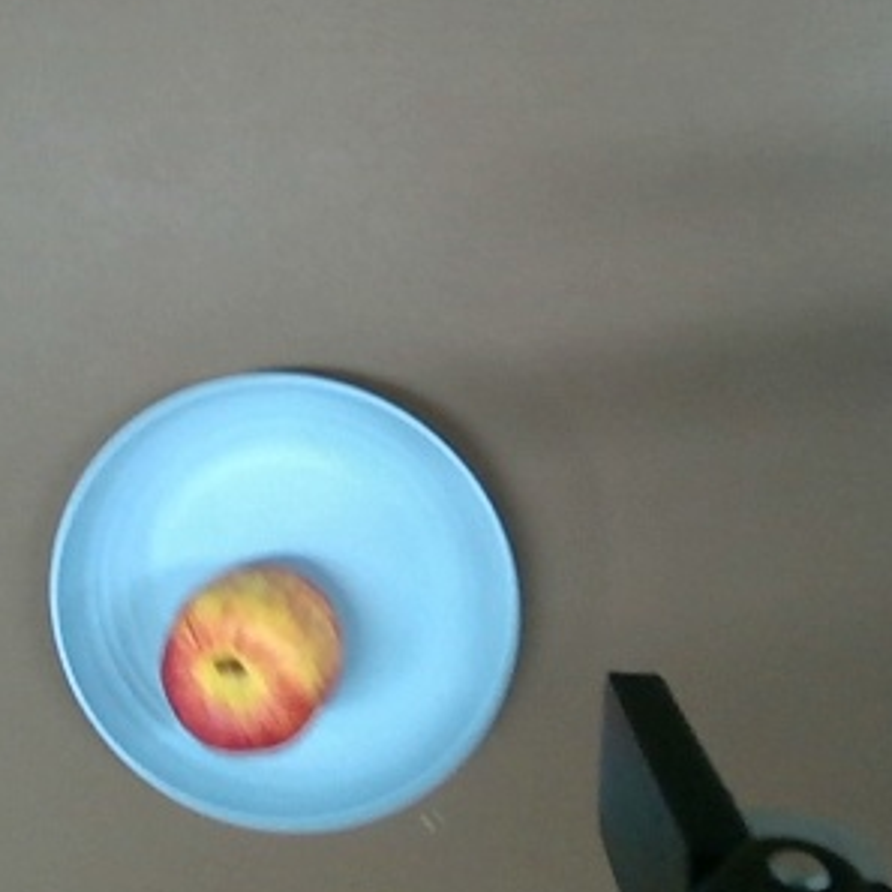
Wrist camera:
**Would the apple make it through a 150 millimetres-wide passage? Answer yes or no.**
yes

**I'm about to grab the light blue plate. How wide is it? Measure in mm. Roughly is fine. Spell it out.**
one hundred ninety-nine millimetres

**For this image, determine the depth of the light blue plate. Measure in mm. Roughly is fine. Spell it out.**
five hundred five millimetres

